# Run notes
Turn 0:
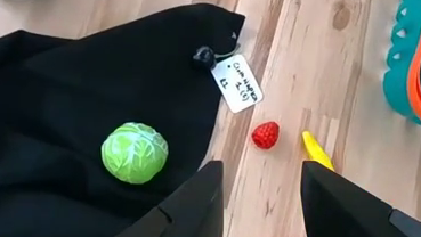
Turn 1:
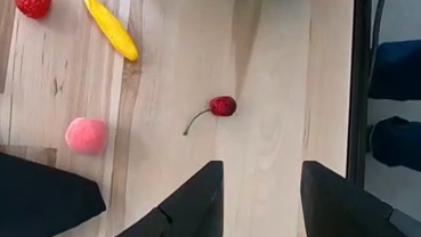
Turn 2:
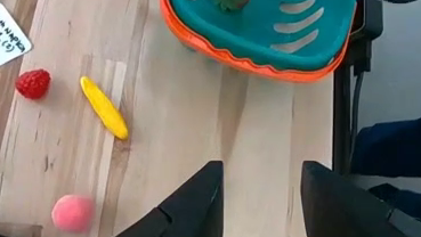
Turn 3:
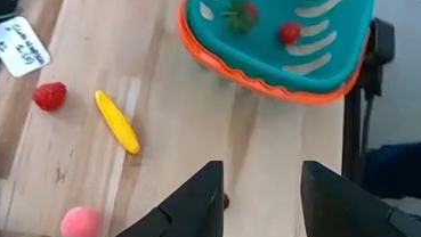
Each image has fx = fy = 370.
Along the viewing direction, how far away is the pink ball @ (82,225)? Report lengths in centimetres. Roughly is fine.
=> 31
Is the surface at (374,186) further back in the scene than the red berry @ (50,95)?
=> yes
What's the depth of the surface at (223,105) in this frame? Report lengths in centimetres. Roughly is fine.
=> 38
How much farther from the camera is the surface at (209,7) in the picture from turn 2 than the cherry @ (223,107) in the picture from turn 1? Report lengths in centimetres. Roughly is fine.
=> 6
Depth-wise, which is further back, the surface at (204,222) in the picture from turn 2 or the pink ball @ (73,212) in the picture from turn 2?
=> pink ball @ (73,212) in the picture from turn 2
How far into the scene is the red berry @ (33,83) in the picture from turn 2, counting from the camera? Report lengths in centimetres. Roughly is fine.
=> 32
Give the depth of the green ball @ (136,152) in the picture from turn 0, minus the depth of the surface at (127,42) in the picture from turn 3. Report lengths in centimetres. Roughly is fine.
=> -8
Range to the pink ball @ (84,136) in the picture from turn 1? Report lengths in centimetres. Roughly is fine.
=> 30
